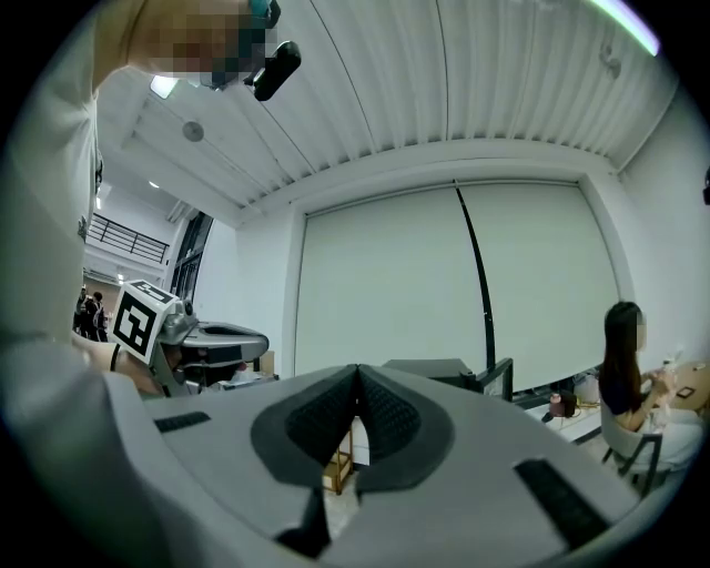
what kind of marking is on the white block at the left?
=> a black and white square marker pattern
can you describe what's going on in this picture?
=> it's a fisheye view over a grey gripper with black fingertips, inside a bright room with white walls and big pale blinds. someone is standing close by on the left, where there's another grey device with a marker block on it. a person with long dark hair is sitting on a chair at the right, and a few people are far off in the background on the left.
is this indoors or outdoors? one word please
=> indoors
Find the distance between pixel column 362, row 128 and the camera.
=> Close to 1.29 m.
